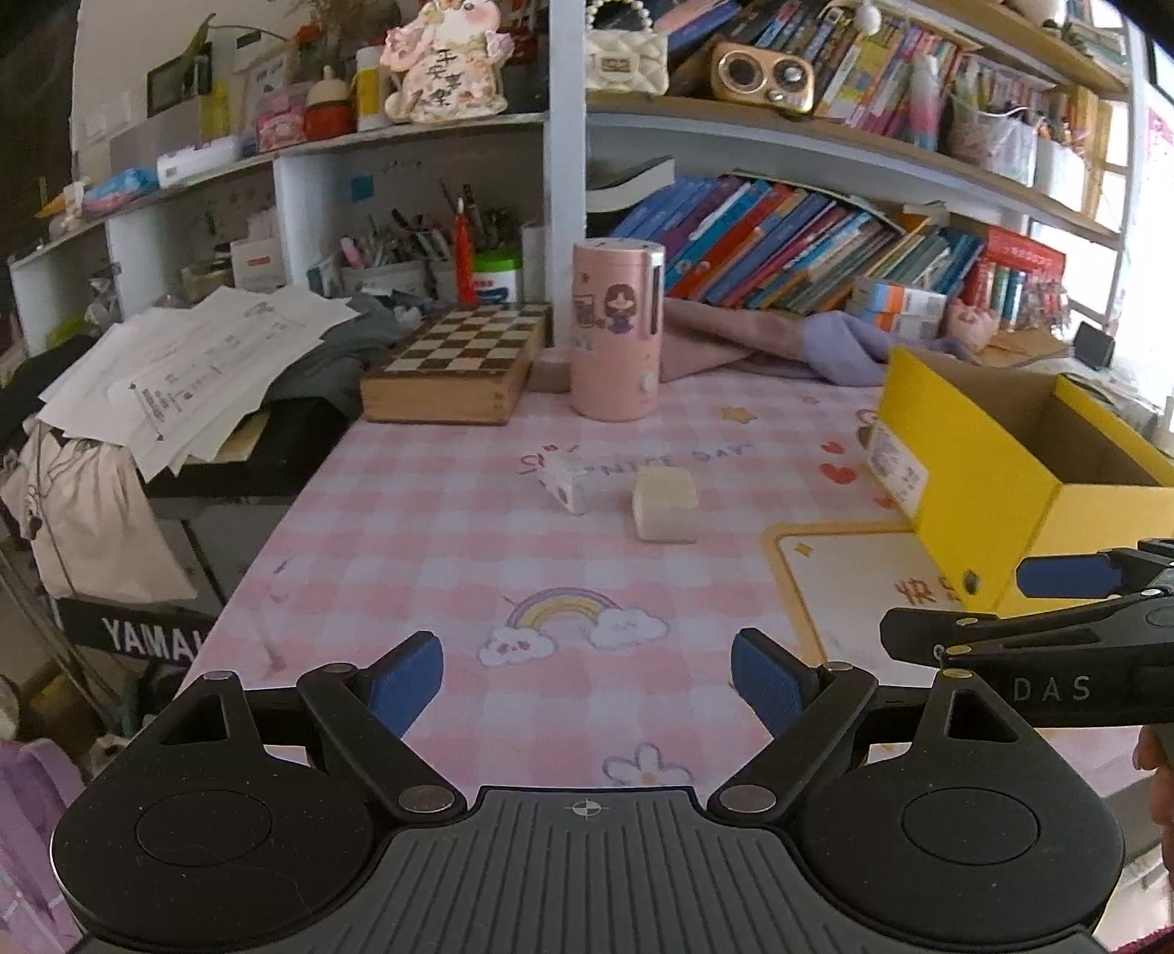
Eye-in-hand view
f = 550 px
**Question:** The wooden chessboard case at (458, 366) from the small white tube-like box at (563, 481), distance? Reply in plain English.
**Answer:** About 18.2cm apart.

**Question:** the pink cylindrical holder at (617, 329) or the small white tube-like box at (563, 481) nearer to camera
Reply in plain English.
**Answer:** The small white tube-like box is nearer the lens.

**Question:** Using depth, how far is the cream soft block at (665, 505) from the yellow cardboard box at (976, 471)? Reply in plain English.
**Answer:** The distance is about 21.5cm.

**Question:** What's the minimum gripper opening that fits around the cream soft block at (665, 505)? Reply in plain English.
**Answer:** Looks like 4.3cm.

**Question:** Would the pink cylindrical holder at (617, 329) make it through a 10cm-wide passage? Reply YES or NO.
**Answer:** YES

